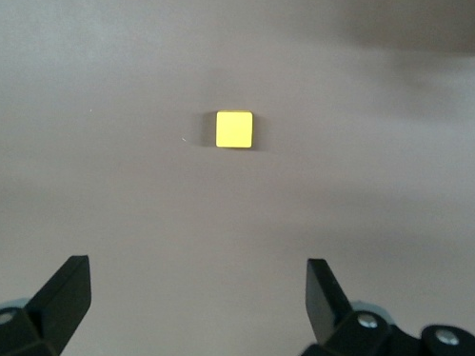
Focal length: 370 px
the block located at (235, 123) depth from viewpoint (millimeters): 517
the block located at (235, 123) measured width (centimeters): 5.1
